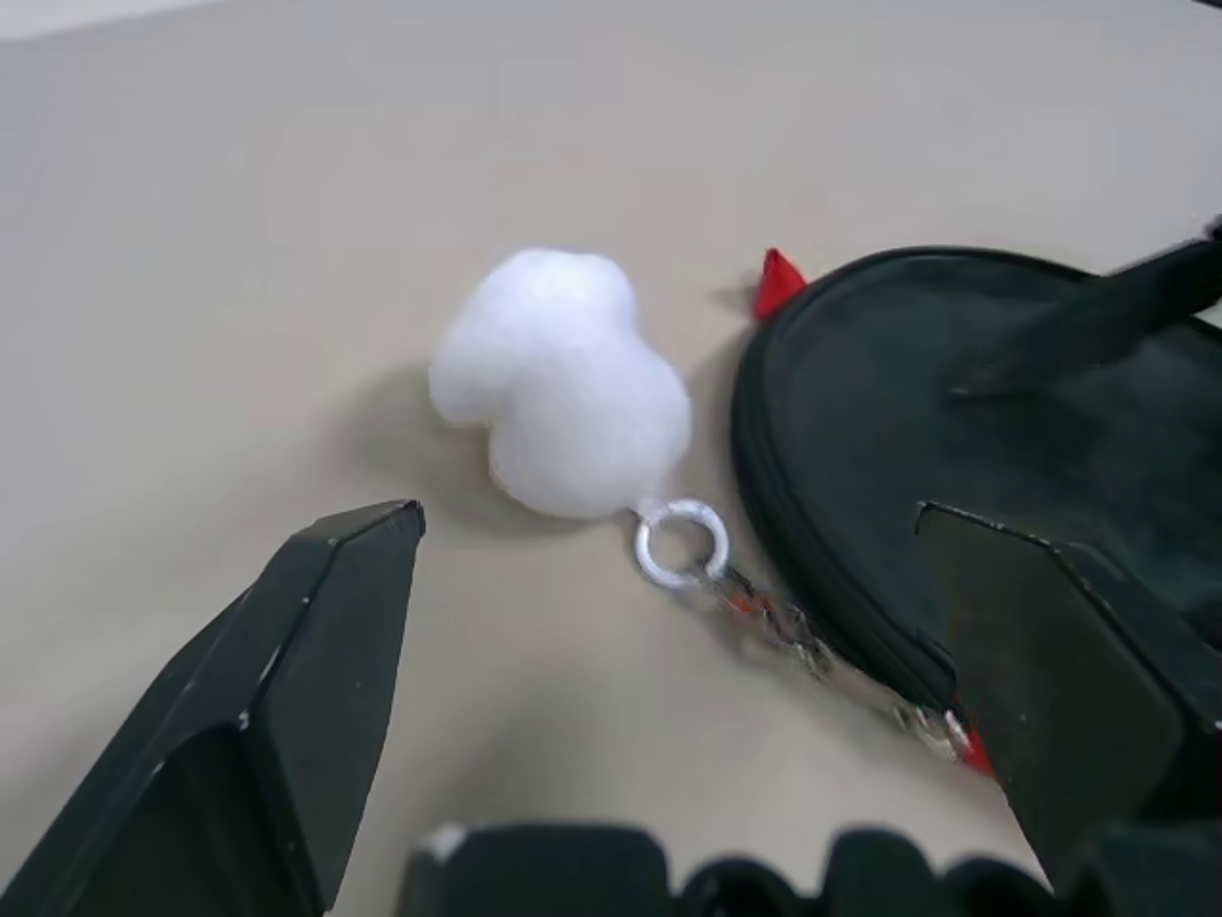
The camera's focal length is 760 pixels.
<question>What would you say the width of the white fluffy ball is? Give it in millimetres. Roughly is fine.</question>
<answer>44 millimetres</answer>
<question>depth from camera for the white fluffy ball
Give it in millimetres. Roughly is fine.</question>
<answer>159 millimetres</answer>
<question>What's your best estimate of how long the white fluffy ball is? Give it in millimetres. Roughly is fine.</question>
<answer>62 millimetres</answer>
